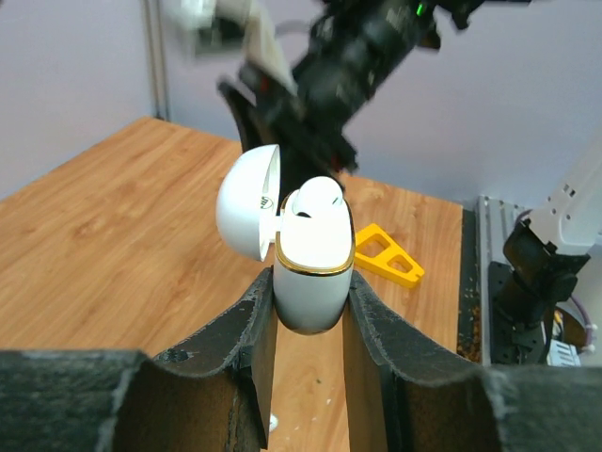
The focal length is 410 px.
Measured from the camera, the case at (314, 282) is 4.2 inches away.
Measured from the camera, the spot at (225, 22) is 8.7 inches away.
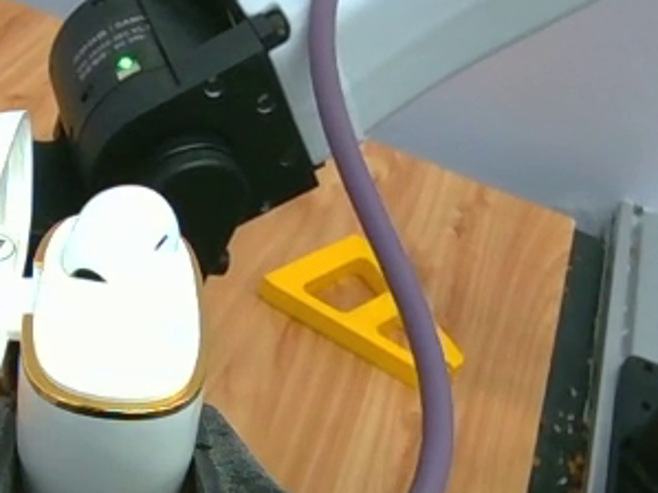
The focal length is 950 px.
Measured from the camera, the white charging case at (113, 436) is 4.0 inches away.
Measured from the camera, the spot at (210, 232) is 11.0 inches away.
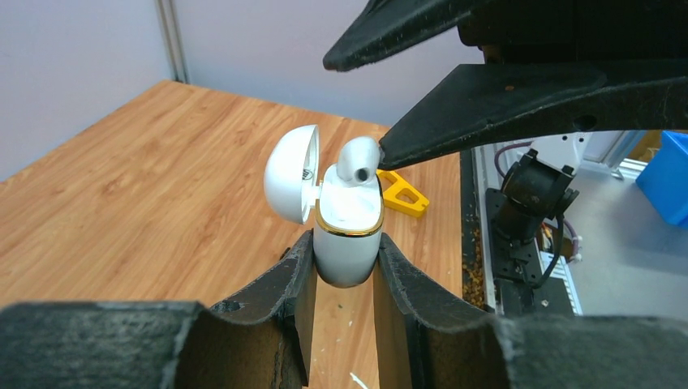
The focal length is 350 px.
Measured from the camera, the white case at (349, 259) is 4.3 inches away.
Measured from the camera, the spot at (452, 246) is 21.1 inches away.
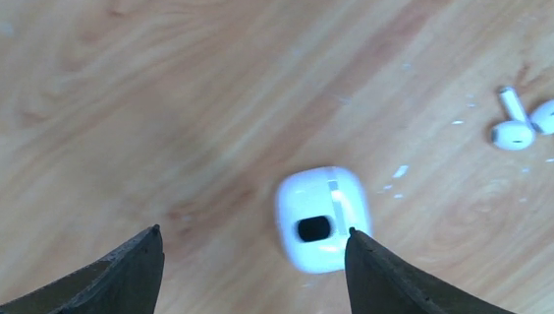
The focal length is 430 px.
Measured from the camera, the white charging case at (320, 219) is 8.2 inches away.
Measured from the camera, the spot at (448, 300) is 3.5 inches away.
